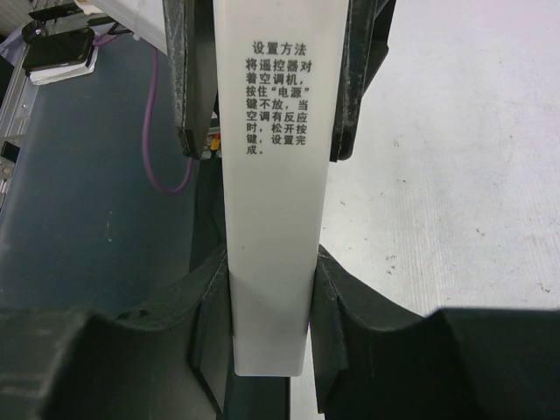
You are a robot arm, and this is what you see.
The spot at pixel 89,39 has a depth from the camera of 650 mm.
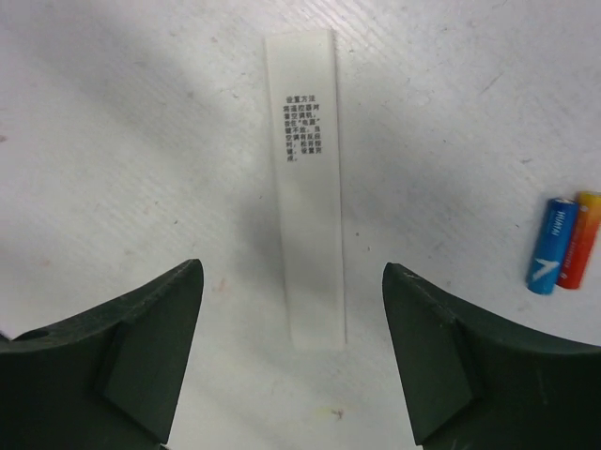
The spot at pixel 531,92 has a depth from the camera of 144 mm.
